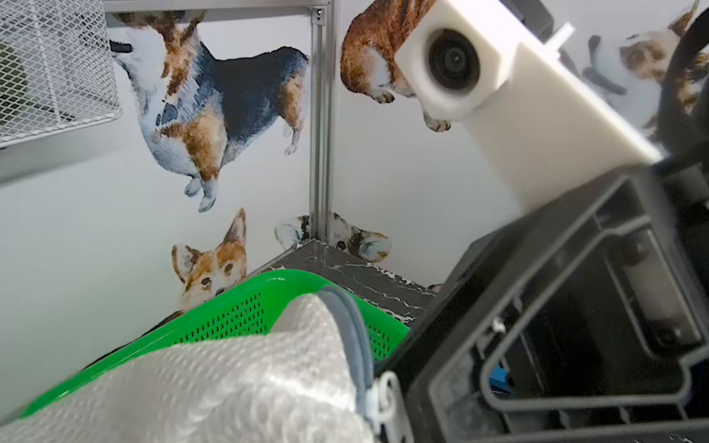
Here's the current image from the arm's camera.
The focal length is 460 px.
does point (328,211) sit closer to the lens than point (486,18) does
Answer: No.
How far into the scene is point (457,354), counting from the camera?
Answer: Approximately 5 in.
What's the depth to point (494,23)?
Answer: Approximately 5 in.
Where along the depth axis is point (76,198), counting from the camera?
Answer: Approximately 22 in.
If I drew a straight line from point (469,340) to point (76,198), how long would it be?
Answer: Approximately 22 in.
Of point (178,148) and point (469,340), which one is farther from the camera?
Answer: Point (178,148).
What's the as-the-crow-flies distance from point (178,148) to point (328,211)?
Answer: Approximately 14 in.
